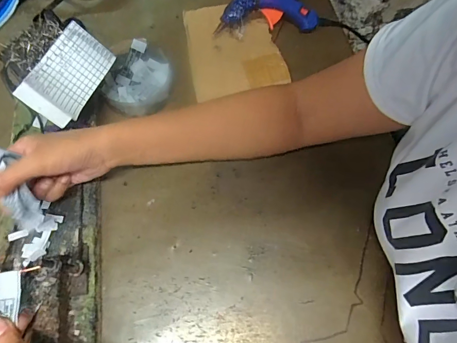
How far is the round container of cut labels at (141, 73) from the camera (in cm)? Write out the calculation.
Opposite edges: (159, 50), (120, 113)
True size ≈ 9.8 cm
Size in pixels = √((159 − 120)² + (113 − 50)²) = 74 px
Focal length ≈ 330 px
Depth = focal length × true size / size in pixels = 330 × 9.8 / 74 = 43.7 cm
